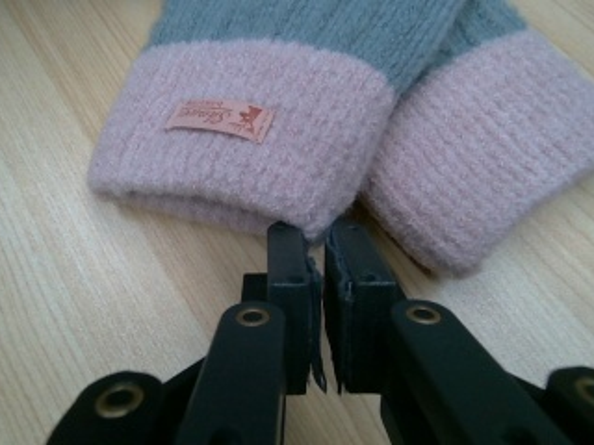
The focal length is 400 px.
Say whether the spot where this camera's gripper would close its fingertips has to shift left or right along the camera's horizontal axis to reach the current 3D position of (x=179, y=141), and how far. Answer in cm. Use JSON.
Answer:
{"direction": "left", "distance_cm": 3.7}

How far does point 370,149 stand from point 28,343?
0.111 meters

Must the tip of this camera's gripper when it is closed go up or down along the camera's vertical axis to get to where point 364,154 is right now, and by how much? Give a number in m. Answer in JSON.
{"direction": "up", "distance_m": 0.027}

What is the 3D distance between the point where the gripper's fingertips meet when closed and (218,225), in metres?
0.030

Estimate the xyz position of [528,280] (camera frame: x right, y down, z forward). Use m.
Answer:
(0.068, 0.017, 0.121)

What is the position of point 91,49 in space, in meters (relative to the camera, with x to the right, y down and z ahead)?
(-0.074, -0.063, 0.142)

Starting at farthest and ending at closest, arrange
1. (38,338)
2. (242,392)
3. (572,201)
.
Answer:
1. (572,201)
2. (38,338)
3. (242,392)

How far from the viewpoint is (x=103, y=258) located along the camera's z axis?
11.8cm

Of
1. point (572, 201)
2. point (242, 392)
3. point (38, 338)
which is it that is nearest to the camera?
point (242, 392)

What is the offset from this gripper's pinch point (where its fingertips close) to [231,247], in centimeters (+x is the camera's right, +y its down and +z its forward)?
(-2.3, -0.1, 0.8)

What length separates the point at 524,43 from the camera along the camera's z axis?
0.128 meters

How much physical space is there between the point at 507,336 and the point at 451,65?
0.081m

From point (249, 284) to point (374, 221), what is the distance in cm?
4.2

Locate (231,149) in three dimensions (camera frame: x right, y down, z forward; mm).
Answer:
(-18, -20, 110)

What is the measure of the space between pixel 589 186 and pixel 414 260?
6.3 cm

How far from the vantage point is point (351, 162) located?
111 mm

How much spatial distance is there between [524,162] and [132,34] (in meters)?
0.136

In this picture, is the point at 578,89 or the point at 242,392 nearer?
the point at 242,392

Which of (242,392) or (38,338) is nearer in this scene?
(242,392)

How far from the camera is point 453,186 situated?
112 mm

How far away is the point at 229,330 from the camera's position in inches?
2.58

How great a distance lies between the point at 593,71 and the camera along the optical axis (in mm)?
146

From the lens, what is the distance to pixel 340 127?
11.1 centimetres

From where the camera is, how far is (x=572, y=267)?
123 mm

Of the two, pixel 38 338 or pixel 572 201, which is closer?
pixel 38 338

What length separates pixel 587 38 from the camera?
15.0 cm

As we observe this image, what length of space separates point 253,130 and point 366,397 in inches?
3.09
